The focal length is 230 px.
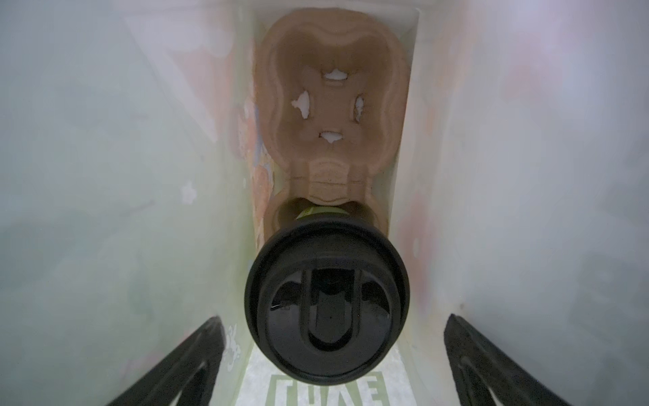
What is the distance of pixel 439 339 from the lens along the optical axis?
0.150 meters

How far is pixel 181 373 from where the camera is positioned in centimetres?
6.3

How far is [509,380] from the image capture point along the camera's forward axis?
0.064m

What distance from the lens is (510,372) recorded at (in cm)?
6.5

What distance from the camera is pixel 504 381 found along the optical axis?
6.5 centimetres

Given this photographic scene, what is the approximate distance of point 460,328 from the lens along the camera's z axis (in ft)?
0.300

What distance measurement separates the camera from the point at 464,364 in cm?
8.7

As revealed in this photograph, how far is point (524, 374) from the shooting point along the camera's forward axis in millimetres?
64
